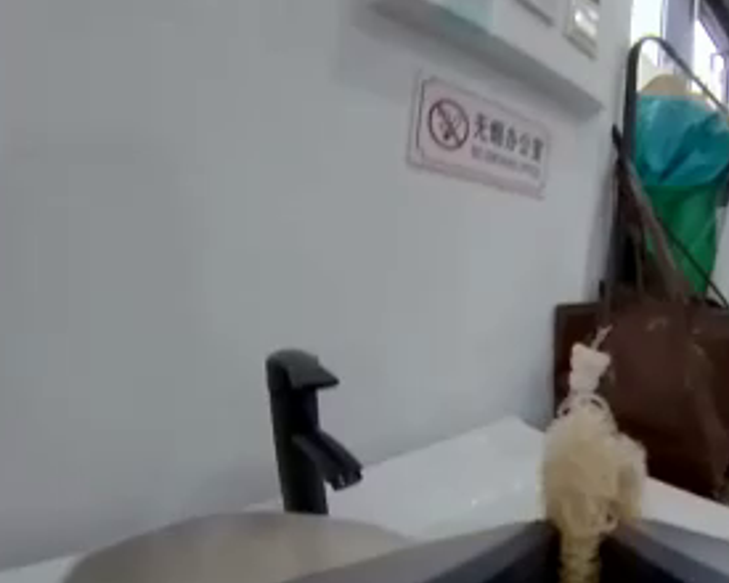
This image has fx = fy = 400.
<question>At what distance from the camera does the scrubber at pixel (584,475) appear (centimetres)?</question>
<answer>About 8.9 centimetres.</answer>
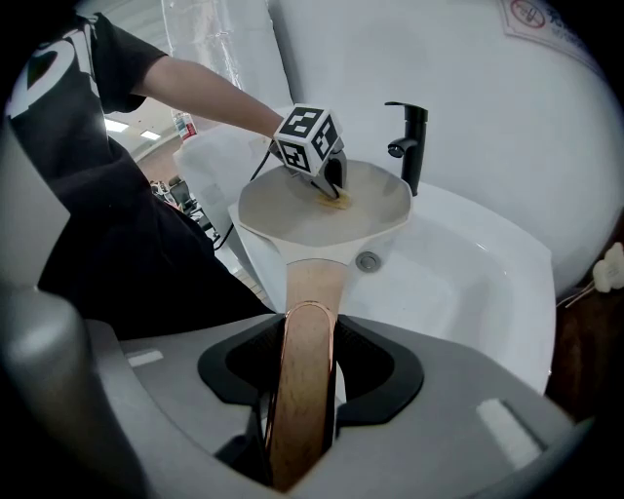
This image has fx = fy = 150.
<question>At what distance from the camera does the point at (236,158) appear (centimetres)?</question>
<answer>About 42.4 centimetres.</answer>
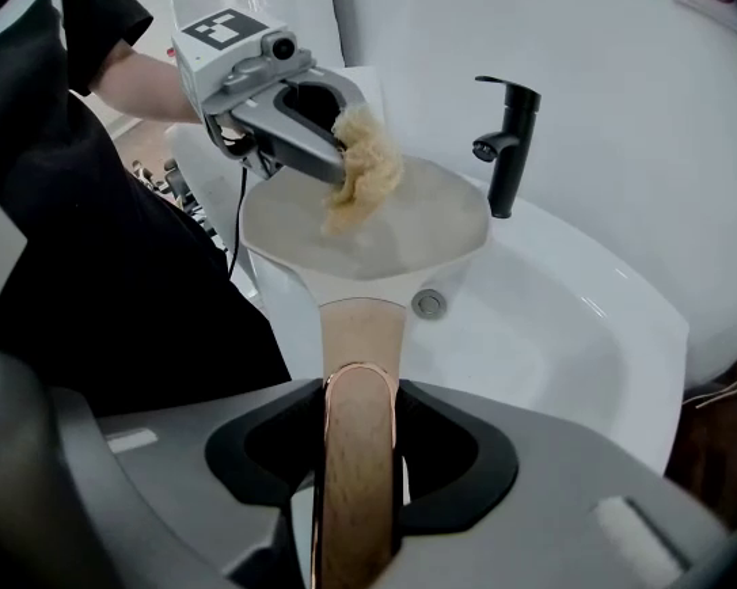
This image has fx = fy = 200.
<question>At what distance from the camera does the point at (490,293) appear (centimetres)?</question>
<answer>About 26.2 centimetres.</answer>
